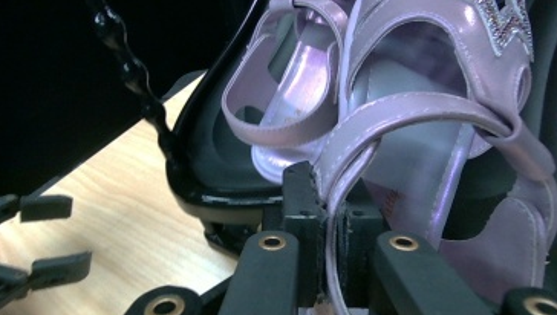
foreground pick, the point at (166, 246) vs the strap seen at (334, 220): The strap seen at (334, 220)
range delta the point at (78, 191) minus the point at (279, 115): 19.8 centimetres
nearer the camera, the point at (274, 71) or the point at (132, 219): The point at (274, 71)
camera range to the point at (162, 184): 39.5 centimetres
distance camera to the point at (166, 208): 36.4 centimetres
